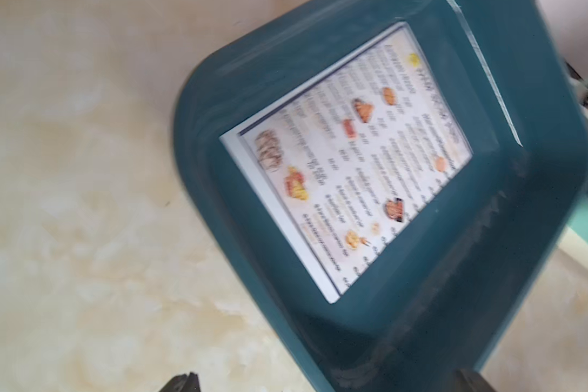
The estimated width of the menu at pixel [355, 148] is 14.2 cm.
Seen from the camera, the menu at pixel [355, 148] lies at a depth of 30.0 cm.
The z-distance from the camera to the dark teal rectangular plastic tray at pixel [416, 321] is 30.3 cm.
